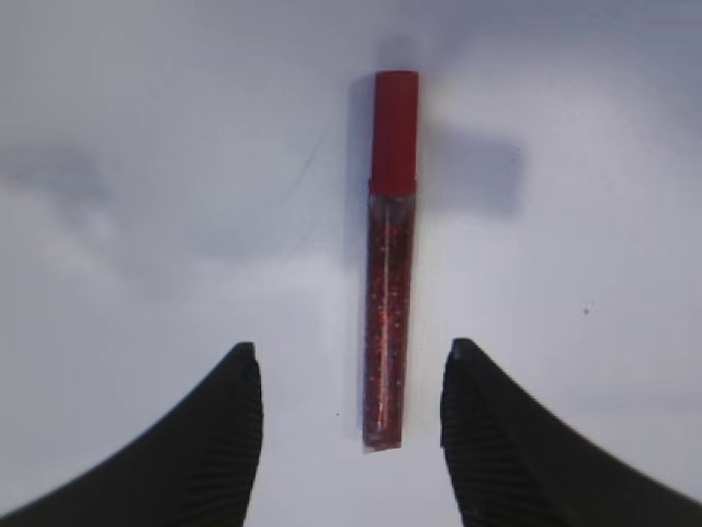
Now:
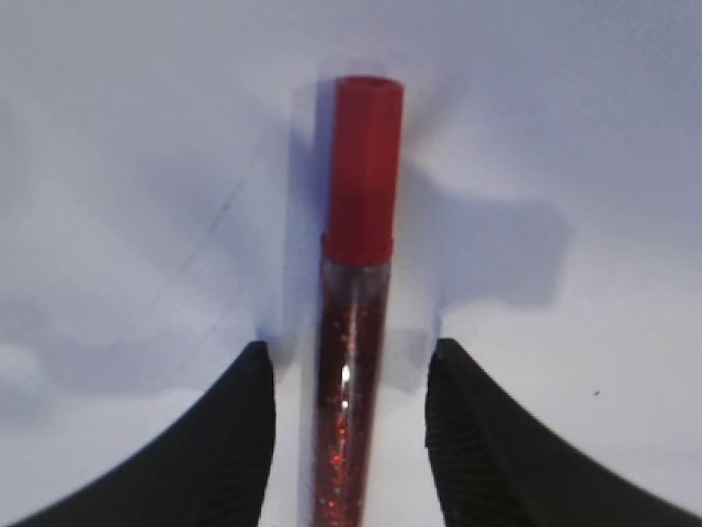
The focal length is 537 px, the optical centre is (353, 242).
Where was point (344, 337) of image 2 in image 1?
[383, 248]
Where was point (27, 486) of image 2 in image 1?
[174, 365]
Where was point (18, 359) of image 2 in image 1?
[175, 267]
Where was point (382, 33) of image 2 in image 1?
[403, 42]
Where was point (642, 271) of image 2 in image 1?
[605, 207]
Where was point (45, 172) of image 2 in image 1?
[198, 140]
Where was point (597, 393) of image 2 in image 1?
[585, 311]
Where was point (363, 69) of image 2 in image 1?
[392, 66]
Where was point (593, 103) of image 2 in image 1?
[552, 82]
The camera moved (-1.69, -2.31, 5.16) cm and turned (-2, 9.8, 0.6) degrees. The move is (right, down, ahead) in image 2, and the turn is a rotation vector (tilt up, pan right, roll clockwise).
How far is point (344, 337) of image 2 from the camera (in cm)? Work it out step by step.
In image 1: (383, 248)
Lens distortion: small
With the camera's turn undone = (383, 248) rotated by (2, -9.8, -0.6) degrees = (291, 229)
Parallax in y = 229 - 337 = -108 px
Pixels from centre = 229 - 242 = -13 px
Depth = (focal length * move down - pixels from centre * move ahead) / parallax = (537 * (-2.31) - (-13) * 5.16) / (-108) = (-1240.47 - (-67.08)) / (-108) = -1173.39 / (-108) = 10.9 cm
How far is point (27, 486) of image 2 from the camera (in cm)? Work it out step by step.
In image 1: (174, 365)
Lens distortion: small
With the camera's turn undone = (174, 365) rotated by (2, -9.8, -0.6) degrees = (68, 356)
Parallax in y = 356 - 486 = -130 px
Pixels from centre = 356 - 242 = 114 px
Depth = (focal length * move down - pixels from centre * move ahead) / parallax = (537 * (-2.31) - 114 * 5.16) / (-130) = (-1240.47 - 588.24) / (-130) = -1828.71 / (-130) = 14.1 cm
